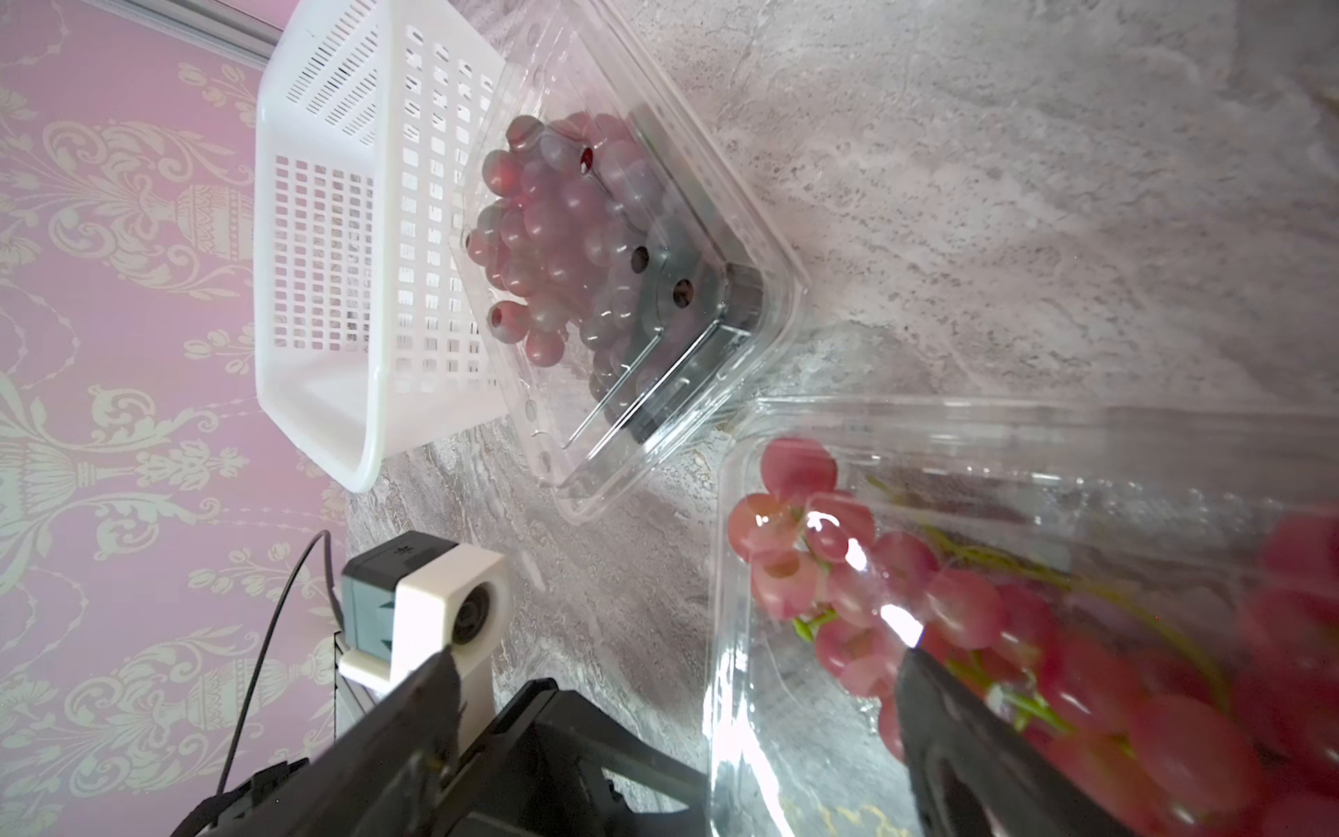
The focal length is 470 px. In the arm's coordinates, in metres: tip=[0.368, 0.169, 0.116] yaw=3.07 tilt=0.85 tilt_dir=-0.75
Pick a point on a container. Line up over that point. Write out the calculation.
Container: pixel (1099, 556)
Where the gripper would land: (862, 564)
Offset right in the image: about 0.066 m
Offset up in the image: about 0.015 m
Image right, in the arm's axes = (cos(yaw), sin(yaw)) = (cos(3.07), sin(3.07)) = (-0.997, 0.072)
Image up, in the arm's axes = (-sin(yaw), cos(yaw)) = (-0.072, -0.997)
Move = offset right * image right + offset up * image up = 0.066 * (-0.997, 0.072) + 0.015 * (-0.072, -0.997) = (-0.067, -0.010) m
Target = tip + move = (0.368, 0.169) + (-0.067, -0.010) = (0.301, 0.159) m
Distance to move = sqrt((-0.067)^2 + (-0.010)^2) = 0.068 m
Lined up before the move (within 0.02 m)? 0.068 >= 0.02, so no
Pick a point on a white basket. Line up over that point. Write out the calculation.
White basket: pixel (374, 379)
Where the gripper would land: (862, 564)
Offset right in the image: about -0.183 m
Offset up in the image: about 0.066 m
Image right, in the arm's axes = (cos(yaw), sin(yaw)) = (cos(3.07), sin(3.07)) = (-0.997, 0.072)
Image up, in the arm's axes = (-sin(yaw), cos(yaw)) = (-0.072, -0.997)
Move = offset right * image right + offset up * image up = -0.183 * (-0.997, 0.072) + 0.066 * (-0.072, -0.997) = (0.178, -0.079) m
Target = tip + move = (0.368, 0.169) + (0.178, -0.079) = (0.546, 0.090) m
Distance to move = sqrt(0.178^2 + (-0.079)^2) = 0.195 m
Lined up before the move (within 0.02 m)? 0.195 >= 0.02, so no
